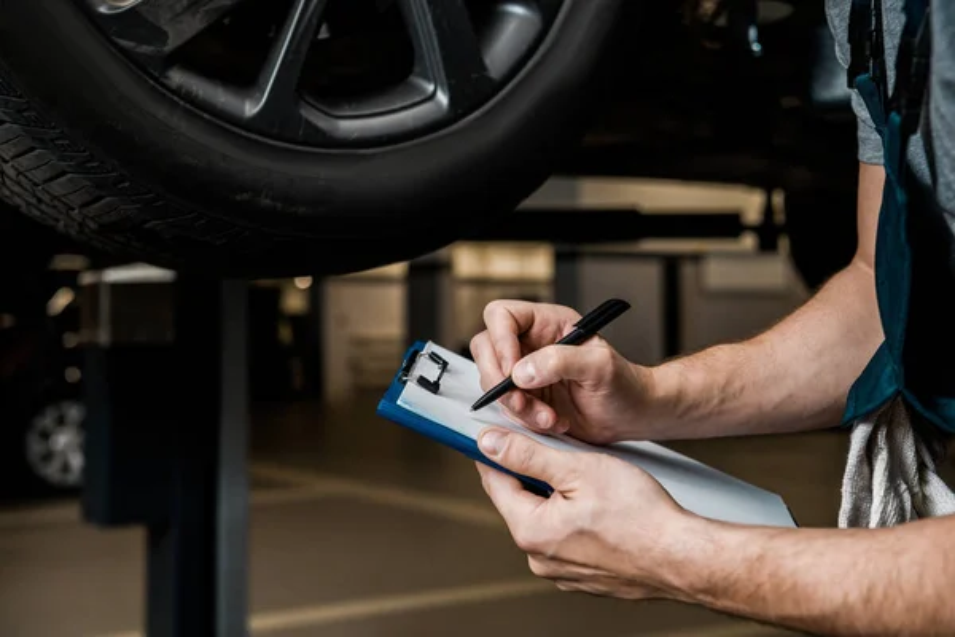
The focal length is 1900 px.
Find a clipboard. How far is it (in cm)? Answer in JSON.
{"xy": [457, 427], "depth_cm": 122.8}
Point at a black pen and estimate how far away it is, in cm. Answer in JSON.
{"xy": [569, 339], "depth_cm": 131.9}
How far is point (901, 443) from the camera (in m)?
1.307
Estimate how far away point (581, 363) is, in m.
1.276
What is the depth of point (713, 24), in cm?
181.8
